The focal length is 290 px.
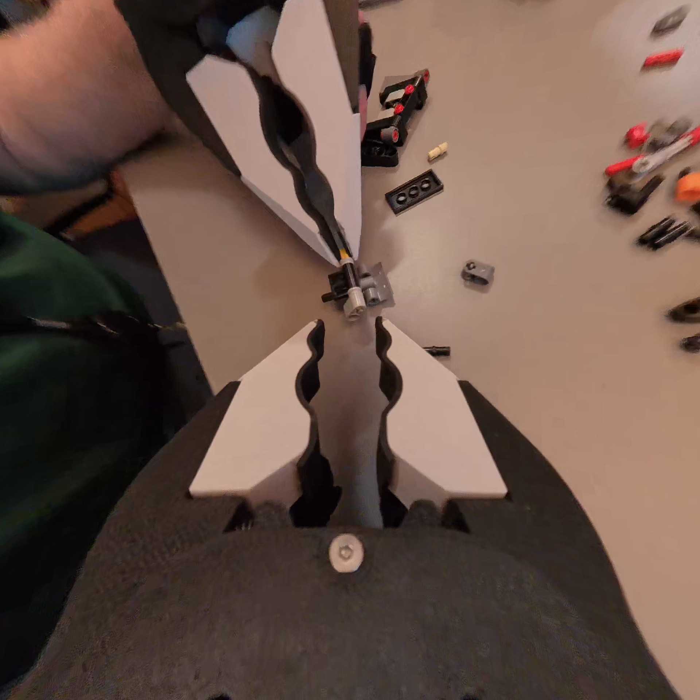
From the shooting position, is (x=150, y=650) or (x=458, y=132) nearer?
(x=150, y=650)

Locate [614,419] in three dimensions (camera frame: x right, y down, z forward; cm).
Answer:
(11.4, 3.0, 12.6)

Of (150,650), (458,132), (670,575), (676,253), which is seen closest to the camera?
(150,650)

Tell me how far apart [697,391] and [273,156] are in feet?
0.684

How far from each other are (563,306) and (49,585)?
1.028ft

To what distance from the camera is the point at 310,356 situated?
104 mm

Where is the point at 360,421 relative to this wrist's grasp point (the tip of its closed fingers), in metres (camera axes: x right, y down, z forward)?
(0.005, 0.052, 0.001)

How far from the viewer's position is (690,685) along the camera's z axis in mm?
100

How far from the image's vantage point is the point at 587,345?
136 mm

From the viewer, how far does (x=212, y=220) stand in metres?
0.225

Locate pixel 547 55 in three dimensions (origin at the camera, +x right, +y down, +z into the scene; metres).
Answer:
(0.124, -0.185, 0.185)

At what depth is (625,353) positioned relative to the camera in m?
0.132

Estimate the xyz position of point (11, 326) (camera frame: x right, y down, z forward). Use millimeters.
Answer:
(-183, -13, 159)

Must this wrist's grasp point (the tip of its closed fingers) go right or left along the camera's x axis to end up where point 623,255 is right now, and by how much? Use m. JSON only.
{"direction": "right", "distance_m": 0.132}

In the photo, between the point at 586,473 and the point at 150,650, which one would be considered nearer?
the point at 150,650

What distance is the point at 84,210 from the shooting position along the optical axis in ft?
1.295

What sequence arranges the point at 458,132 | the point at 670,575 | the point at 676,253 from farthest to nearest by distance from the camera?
the point at 458,132 > the point at 676,253 > the point at 670,575

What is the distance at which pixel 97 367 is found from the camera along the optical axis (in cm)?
18.9

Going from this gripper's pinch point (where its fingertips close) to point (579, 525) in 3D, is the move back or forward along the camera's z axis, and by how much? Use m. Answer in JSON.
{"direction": "back", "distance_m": 0.095}

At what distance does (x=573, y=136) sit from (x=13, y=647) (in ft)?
1.341

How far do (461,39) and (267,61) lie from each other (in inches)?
6.39

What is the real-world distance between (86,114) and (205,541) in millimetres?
344

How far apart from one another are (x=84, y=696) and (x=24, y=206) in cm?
59.5

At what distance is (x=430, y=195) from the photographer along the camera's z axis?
7.09 inches

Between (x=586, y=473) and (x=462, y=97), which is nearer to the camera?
(x=586, y=473)

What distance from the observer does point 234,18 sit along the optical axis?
12.3 cm

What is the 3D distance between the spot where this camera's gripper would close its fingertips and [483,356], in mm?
69
